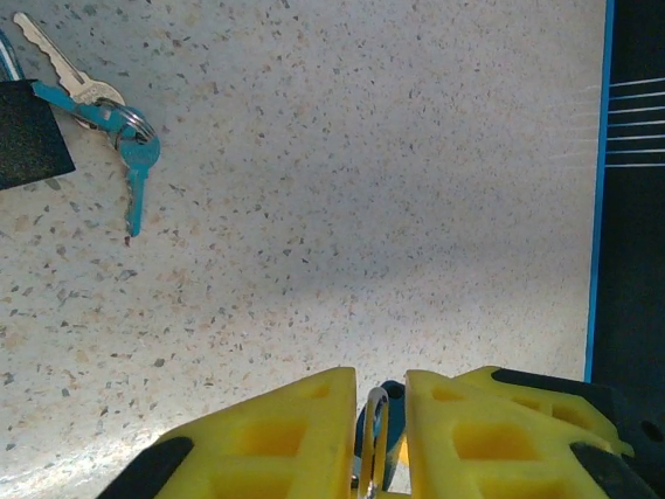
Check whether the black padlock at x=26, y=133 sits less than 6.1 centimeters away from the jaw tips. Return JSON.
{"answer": false}
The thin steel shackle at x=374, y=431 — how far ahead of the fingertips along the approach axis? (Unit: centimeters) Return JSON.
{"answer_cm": 1.4}
